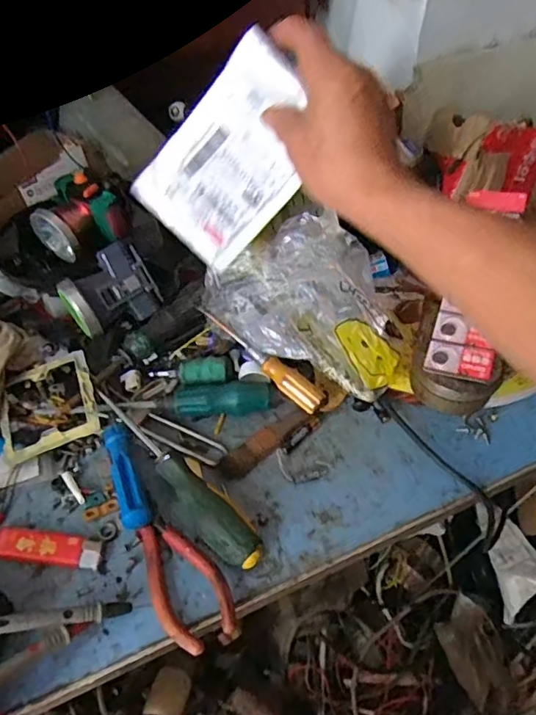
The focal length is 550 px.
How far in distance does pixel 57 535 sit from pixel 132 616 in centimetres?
8.7

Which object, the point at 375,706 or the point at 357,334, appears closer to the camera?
the point at 357,334

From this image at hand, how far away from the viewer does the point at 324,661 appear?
2.224 feet

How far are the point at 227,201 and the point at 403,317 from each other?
0.654ft

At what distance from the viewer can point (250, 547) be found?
15.46 inches

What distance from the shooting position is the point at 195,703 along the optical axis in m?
0.620

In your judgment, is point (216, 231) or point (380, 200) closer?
point (380, 200)

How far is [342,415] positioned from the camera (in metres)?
0.495

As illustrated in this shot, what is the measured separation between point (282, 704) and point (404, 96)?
0.778 m

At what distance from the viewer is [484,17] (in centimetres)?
62.6

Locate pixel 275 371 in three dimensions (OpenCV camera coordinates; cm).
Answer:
(0.7, 1.2, 47.8)

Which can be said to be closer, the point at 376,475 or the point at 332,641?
the point at 376,475

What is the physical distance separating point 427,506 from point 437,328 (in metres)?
0.147

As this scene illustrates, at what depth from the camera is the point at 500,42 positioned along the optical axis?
650 millimetres

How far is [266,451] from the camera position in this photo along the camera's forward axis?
18.31 inches

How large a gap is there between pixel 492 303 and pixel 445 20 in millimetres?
431

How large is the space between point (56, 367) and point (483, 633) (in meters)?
0.625

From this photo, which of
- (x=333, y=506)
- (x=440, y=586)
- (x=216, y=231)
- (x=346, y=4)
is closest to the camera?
(x=333, y=506)

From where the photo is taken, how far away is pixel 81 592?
0.393m

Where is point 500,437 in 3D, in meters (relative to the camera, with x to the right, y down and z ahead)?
(0.202, 0.070, 0.476)

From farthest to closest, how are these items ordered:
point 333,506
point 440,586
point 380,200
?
point 440,586, point 333,506, point 380,200

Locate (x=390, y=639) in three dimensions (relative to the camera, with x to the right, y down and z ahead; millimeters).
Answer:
(157, 362, 705)

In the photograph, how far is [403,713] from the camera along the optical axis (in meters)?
0.704
